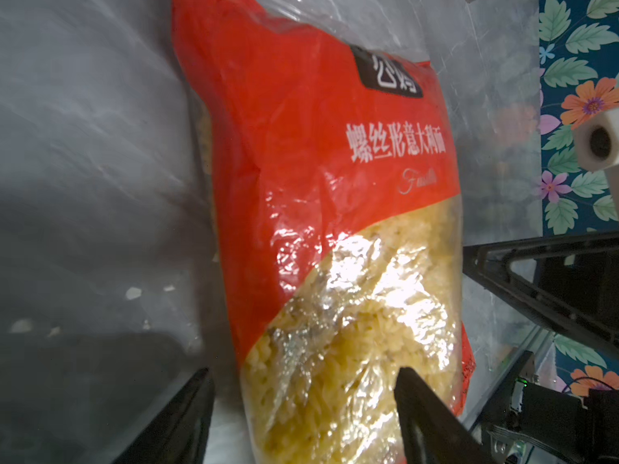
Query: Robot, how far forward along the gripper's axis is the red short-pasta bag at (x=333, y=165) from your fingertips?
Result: 1.3in.
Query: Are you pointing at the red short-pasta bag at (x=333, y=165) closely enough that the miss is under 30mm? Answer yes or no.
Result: No.
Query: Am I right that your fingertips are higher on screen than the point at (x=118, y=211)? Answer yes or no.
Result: No.
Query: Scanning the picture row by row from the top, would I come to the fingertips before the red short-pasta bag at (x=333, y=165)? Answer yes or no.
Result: No.
